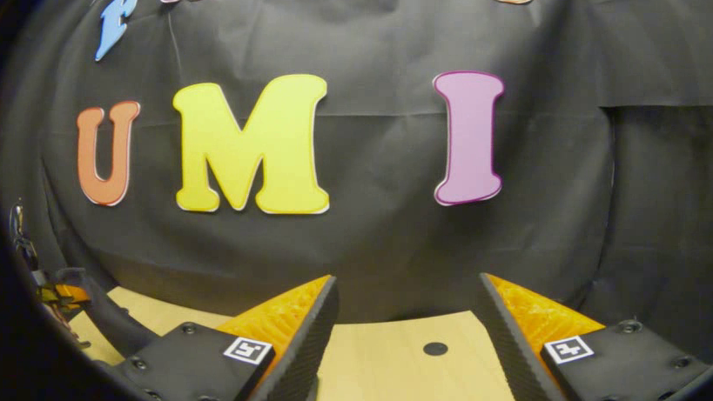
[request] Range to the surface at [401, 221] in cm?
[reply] 62.7
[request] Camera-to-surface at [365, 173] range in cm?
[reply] 60.2
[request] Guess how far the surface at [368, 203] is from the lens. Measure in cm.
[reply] 61.3
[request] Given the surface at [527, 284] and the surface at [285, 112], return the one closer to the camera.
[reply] surface at [285, 112]
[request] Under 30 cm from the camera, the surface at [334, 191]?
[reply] no
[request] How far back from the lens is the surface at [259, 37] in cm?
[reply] 53.8
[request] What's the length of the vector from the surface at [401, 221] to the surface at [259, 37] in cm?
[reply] 60.3
